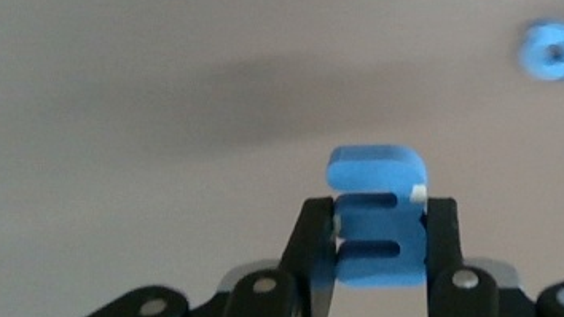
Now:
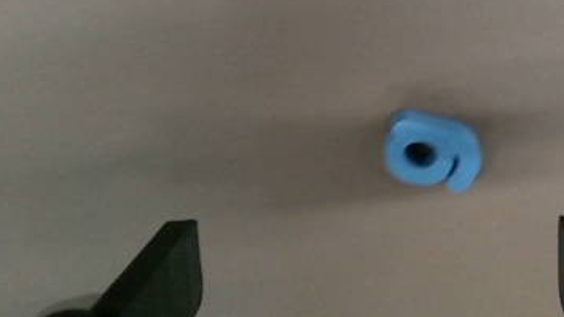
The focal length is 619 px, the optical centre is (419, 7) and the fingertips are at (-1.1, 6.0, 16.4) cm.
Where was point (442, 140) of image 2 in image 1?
out of view
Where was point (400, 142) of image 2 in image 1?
[540, 45]
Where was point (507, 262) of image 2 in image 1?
out of view
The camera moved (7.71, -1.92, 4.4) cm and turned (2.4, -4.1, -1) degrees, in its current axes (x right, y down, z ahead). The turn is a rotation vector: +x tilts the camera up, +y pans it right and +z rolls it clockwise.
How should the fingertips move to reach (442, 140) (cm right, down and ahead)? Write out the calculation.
In image 1: out of view, so can't triangulate
Estimated depth ≈ 21.0 cm
Right of the camera = (x - centre x) × depth / focal length = (442 - 419) × 21.0 / 619 = 0.8 cm
Down from the camera = (y - centre y) × depth / focal length = (140 - 7) × 21.0 / 619 = 4.5 cm
From the fingertips = (right, down, depth) - fingertips = (0.8, 4.5, 21.0) - (-1.1, 6.0, 16.4) = (1.9, -1.5, 4.6) cm
Between the fingers? no
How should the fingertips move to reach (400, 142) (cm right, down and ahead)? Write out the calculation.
In image 1: (540, 45)
Lens distortion: small
Without the rotation = (540, 45) rotated by (-2.4, 4.1, 1) degrees = (586, 75)
Shift in x = 586 - 400 = 186 px
Pixels from centre = 586 - 419 = 167 px
Depth = (focal length × move right - pixels from centre × move ahead) / shift = (619 × 7.71 - 167 × 4.4) / 186 = (4772.49 - 734.8) / 186 = 4037.69 / 186 = 21.7 cm
Right of the camera = (x - centre x) × depth / focal length = (400 - 419) × 21.7 / 619 = -0.7 cm
Down from the camera = (y - centre y) × depth / focal length = (142 - 7) × 21.7 / 619 = 4.7 cm
From the fingertips = (right, down, depth) - fingertips = (-0.7, 4.7, 21.7) - (-1.1, 6.0, 16.4) = (0.4, -1.3, 5.3) cm
Between the fingers? no
